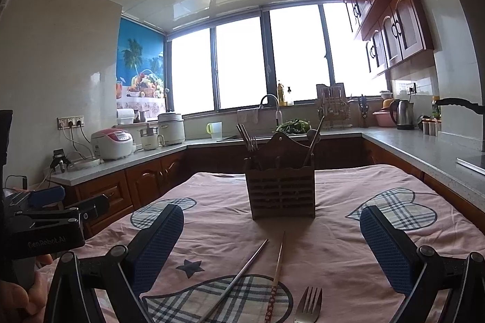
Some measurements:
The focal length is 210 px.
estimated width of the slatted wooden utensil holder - 14.4cm
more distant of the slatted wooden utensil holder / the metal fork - the slatted wooden utensil holder
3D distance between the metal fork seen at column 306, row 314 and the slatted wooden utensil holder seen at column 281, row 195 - 27.4cm
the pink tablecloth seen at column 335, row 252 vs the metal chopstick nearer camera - the metal chopstick
